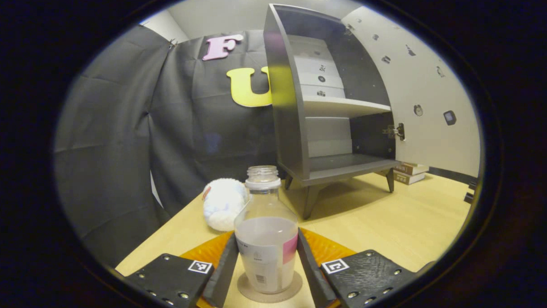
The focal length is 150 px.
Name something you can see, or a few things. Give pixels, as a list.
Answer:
- coaster (250, 293)

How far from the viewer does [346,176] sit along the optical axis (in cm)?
40.5

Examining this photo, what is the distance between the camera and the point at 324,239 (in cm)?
10.0

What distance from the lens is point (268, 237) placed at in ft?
0.32

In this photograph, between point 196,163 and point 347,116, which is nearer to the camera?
point 347,116

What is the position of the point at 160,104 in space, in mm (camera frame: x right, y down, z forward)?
(-816, -428, 749)

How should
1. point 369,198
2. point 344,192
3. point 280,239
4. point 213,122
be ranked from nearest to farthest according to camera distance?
point 280,239
point 369,198
point 344,192
point 213,122

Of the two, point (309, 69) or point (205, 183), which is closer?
point (309, 69)

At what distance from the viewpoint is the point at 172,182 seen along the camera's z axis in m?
0.80

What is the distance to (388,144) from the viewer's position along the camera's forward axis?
0.48 metres

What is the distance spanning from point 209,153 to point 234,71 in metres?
0.68

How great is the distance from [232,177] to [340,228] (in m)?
0.73

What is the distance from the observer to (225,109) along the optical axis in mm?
843

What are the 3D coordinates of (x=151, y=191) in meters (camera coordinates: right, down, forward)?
(-0.782, 0.262, 0.646)

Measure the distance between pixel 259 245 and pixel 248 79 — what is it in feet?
3.35

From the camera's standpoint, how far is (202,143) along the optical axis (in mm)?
842

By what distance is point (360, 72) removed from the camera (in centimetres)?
54.2

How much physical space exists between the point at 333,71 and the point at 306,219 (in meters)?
0.94
